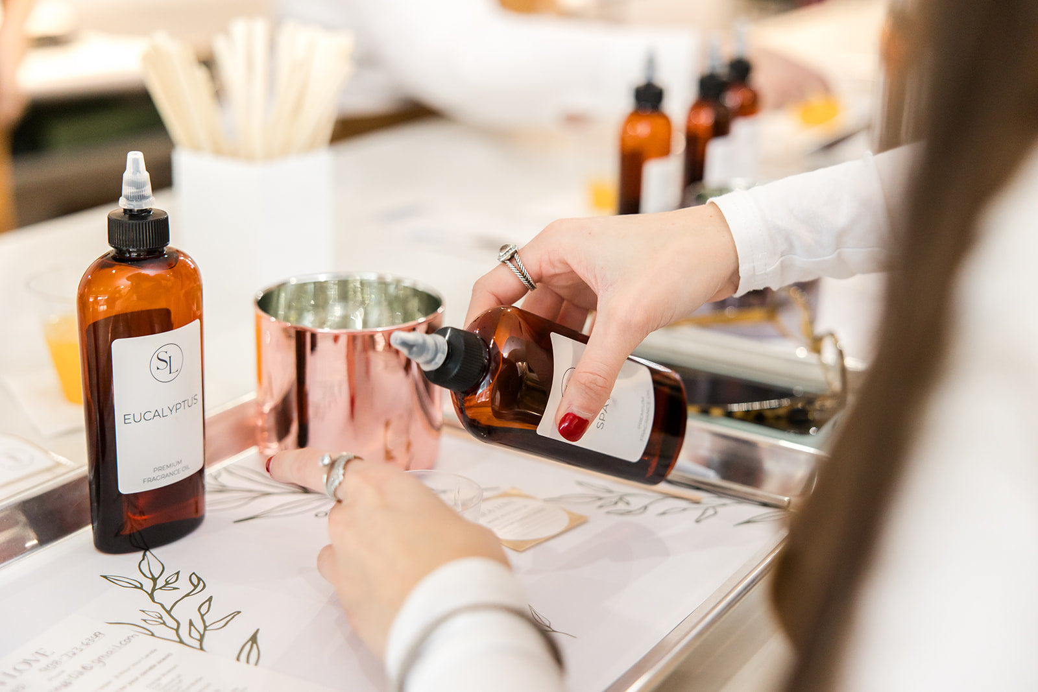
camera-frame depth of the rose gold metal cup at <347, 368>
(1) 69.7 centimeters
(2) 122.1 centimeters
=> 1
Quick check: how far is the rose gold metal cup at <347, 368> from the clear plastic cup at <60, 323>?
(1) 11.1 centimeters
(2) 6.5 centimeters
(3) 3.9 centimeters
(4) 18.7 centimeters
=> 4
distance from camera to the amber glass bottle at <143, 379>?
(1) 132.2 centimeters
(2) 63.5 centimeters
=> 2
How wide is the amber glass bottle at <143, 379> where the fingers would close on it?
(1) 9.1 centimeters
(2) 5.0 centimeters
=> 2
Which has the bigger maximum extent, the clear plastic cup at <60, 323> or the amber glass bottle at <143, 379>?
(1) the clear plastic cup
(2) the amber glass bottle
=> 2
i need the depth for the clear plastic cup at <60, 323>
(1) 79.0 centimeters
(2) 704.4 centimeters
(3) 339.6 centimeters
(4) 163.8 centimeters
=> 1
